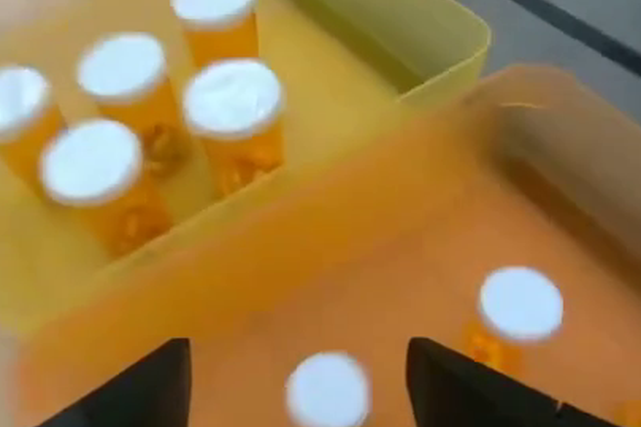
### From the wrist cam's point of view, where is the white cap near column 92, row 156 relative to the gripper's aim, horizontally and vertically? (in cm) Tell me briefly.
Correction is 7.9 cm to the left and 2.3 cm up.

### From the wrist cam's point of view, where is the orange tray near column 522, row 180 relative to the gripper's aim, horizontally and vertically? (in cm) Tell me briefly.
Correction is 12.8 cm to the right and 0.8 cm up.

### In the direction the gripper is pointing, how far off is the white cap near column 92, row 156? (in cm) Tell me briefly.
13.3 cm forward.

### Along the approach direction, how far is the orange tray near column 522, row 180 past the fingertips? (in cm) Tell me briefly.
Around 16.1 cm to go.

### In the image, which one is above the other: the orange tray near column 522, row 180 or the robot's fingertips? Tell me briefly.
In the image, the orange tray near column 522, row 180 is above the robot's fingertips.

